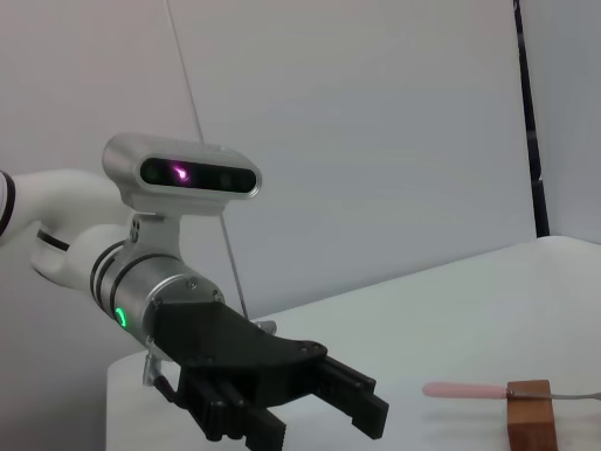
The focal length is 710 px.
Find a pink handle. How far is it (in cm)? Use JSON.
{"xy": [436, 388], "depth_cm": 50.3}
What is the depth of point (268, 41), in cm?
77.2
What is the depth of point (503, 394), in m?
0.50
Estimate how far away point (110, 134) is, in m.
0.75
